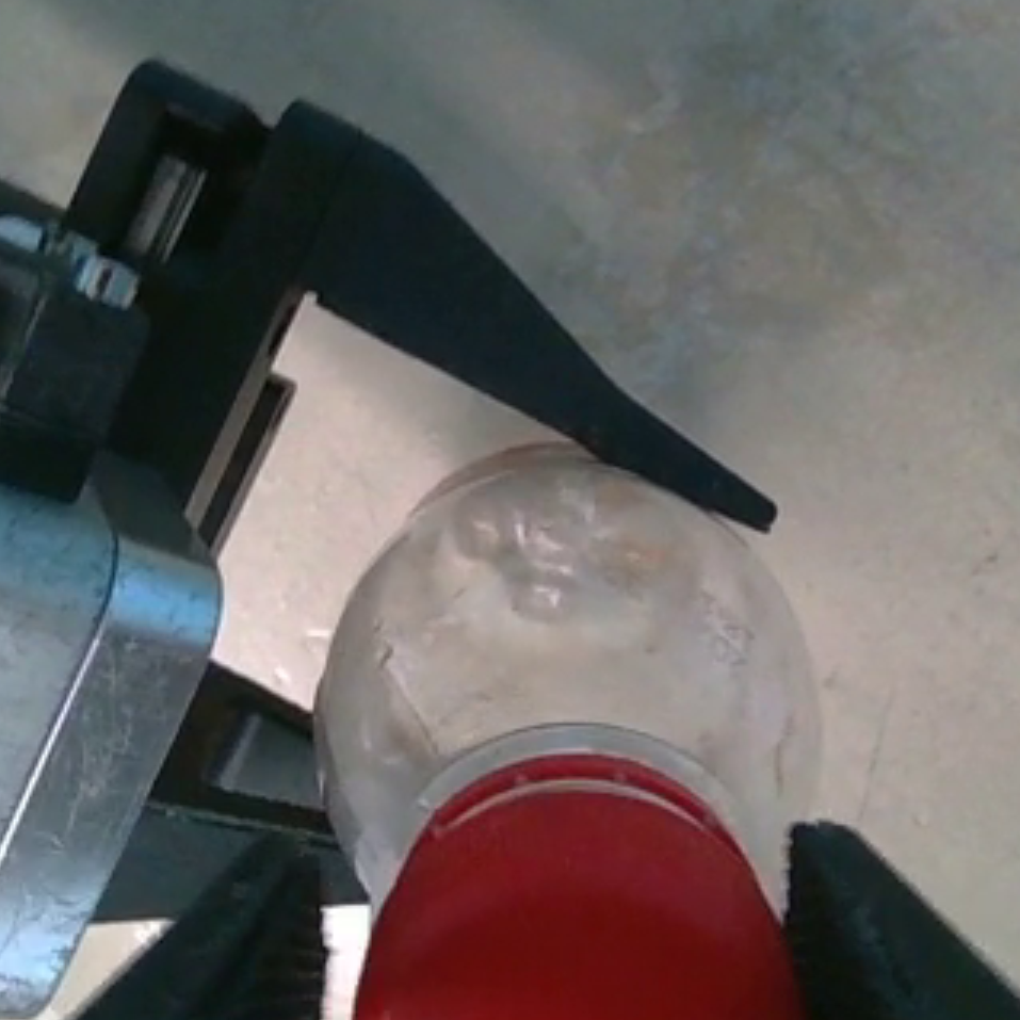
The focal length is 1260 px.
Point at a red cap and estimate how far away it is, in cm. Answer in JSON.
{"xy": [577, 1018], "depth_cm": 7.6}
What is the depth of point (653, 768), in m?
0.096
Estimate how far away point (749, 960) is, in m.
0.079
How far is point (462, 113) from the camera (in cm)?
31.6
